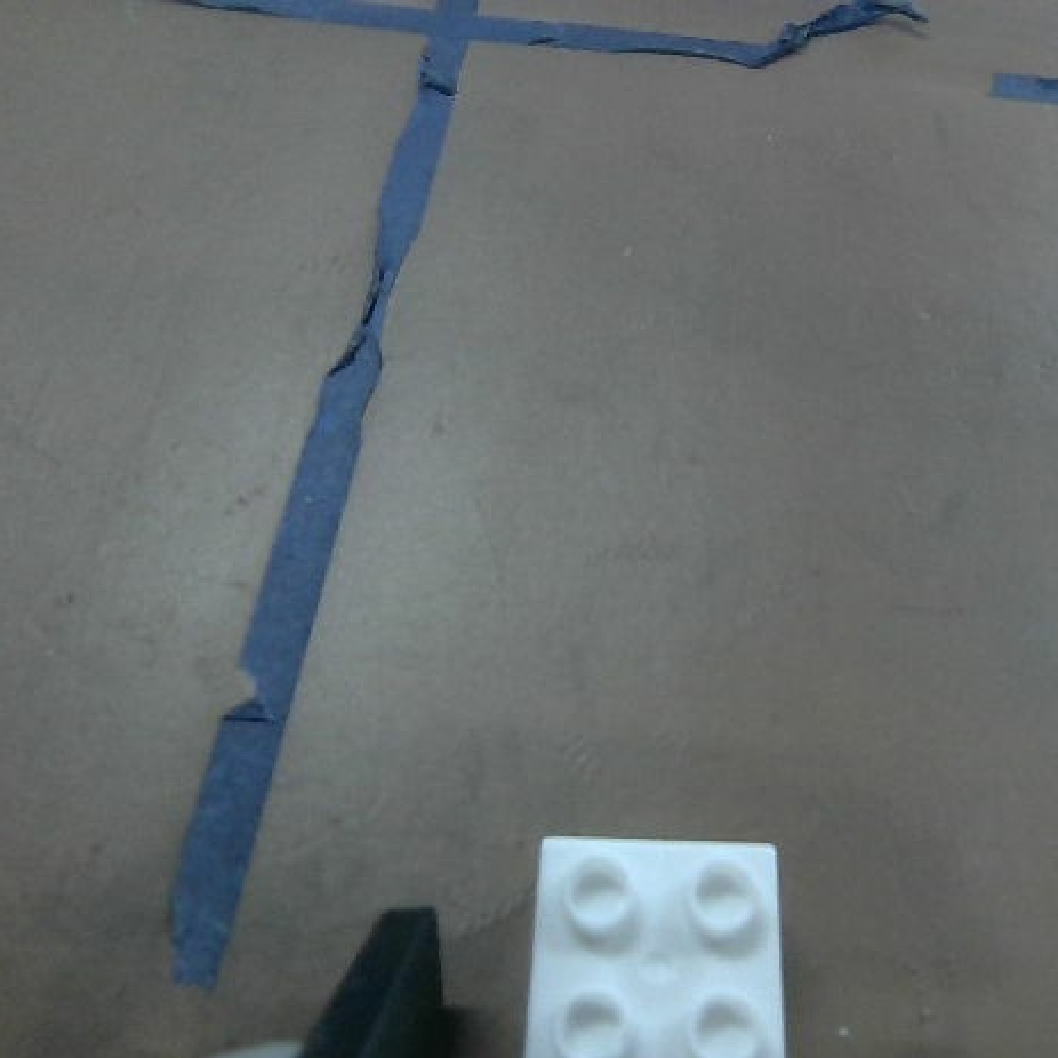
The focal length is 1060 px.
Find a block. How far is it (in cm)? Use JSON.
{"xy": [656, 947], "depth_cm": 13.5}
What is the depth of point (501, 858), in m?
0.157
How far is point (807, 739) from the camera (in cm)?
17.1
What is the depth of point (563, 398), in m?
0.203
